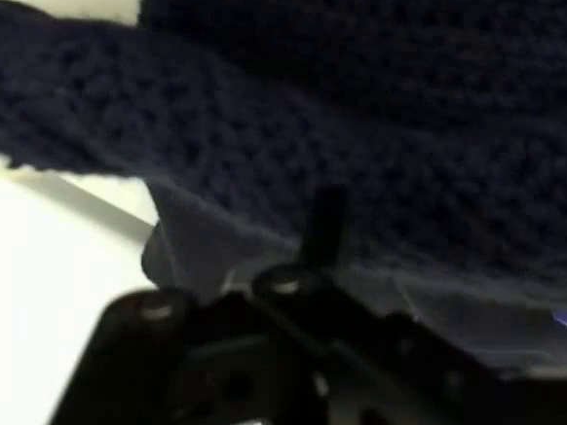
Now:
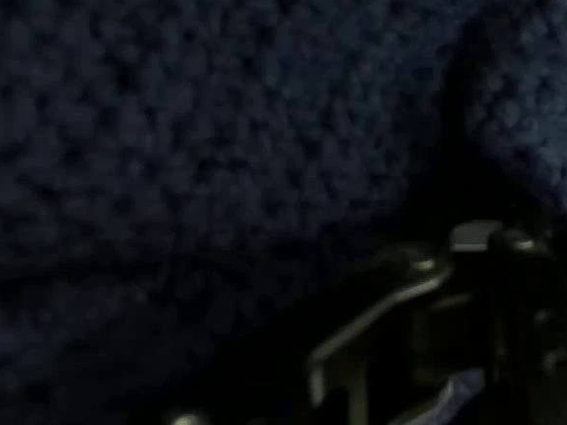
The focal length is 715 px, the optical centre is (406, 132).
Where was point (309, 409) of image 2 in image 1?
on the gripper
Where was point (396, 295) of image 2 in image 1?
on the gripper
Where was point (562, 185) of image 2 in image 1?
on the gripper
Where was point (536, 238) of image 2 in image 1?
on the gripper
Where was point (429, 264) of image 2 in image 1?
on the gripper
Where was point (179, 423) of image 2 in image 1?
on the gripper
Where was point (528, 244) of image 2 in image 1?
on the gripper
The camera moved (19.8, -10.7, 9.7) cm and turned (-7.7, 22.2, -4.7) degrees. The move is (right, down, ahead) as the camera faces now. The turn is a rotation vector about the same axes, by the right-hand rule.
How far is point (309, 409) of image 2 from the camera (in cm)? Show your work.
Match in image 1: it moves with the camera, so can't triangulate
Depth ≈ 8.9 cm
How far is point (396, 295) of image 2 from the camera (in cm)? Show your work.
Match in image 1: it moves with the camera, so can't triangulate
Depth ≈ 11.0 cm
